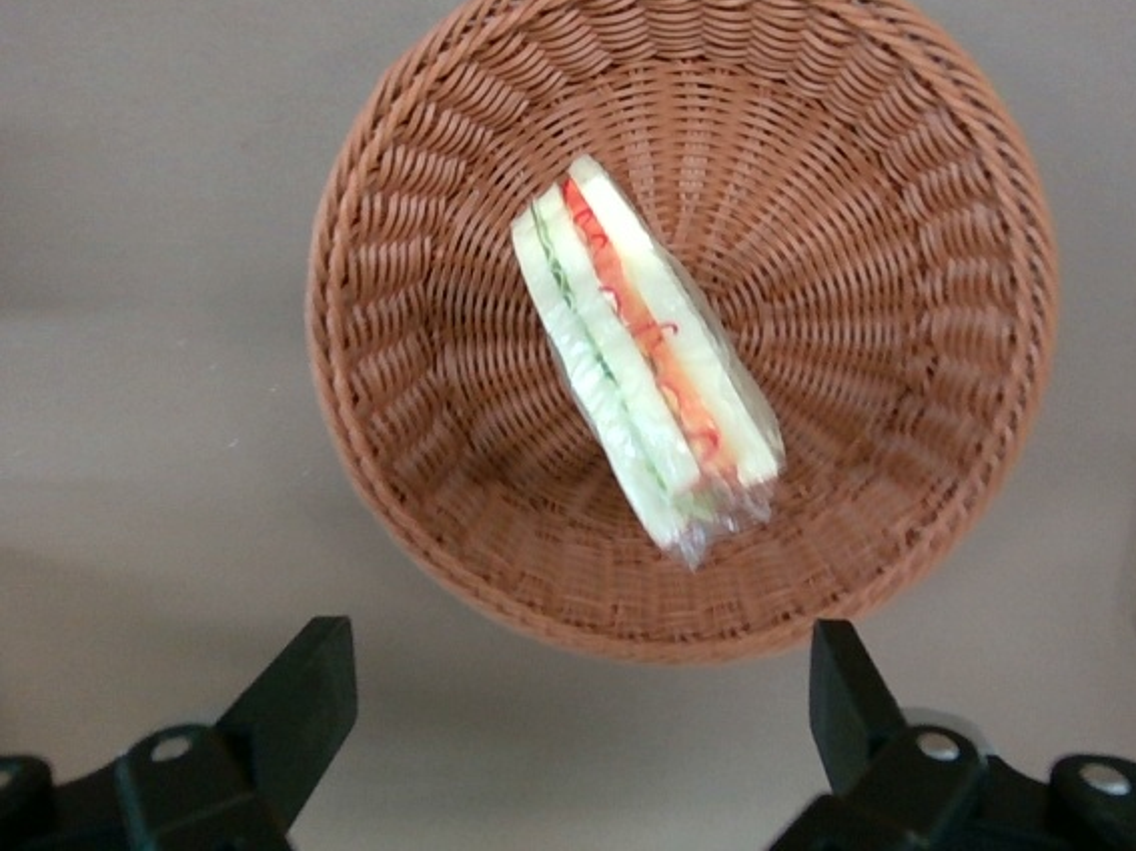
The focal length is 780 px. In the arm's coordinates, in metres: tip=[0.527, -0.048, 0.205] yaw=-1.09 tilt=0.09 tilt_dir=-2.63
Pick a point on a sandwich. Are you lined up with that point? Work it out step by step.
Sandwich: pixel (642, 361)
Where the gripper would land: (607, 463)
Gap right in the picture ≈ 0.012 m
Gap up in the picture ≈ 0.031 m
Picture right, in the arm's axes = (cos(yaw), sin(yaw)) = (cos(-1.09), sin(-1.09)) = (0.462, -0.887)
Picture up, in the arm's axes = (-sin(yaw), cos(yaw)) = (0.887, 0.462)
Move = gap right × picture right + gap up × picture up = 0.012 × (0.462, -0.887) + 0.031 × (0.887, 0.462) = (0.033, 0.004) m
Goal = tip + move = (0.527, -0.048) + (0.033, 0.004) = (0.560, -0.044) m
Length of the move = √(0.033² + 0.004²) = 0.033 m
Lined up (within 0.02 m)? 0.033 ≥ 0.02, so no
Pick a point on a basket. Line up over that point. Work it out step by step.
Basket: pixel (902, 191)
Where the gripper would land: (607, 463)
Gap right in the picture ≈ 0.122 m
Gap up in the picture ≈ 0.086 m
Picture right, in the arm's axes = (cos(yaw), sin(yaw)) = (cos(-1.09), sin(-1.09)) = (0.462, -0.887)
Picture up, in the arm's axes = (-sin(yaw), cos(yaw)) = (0.887, 0.462)
Move = gap right × picture right + gap up × picture up = 0.122 × (0.462, -0.887) + 0.086 × (0.887, 0.462) = (0.133, -0.068) m
Goal = tip + move = (0.527, -0.048) + (0.133, -0.068) = (0.660, -0.116) m
Length of the move = √(0.133² + (-0.068)²) = 0.149 m
Lined up already (within 0.02 m)? 0.149 ≥ 0.02, so no
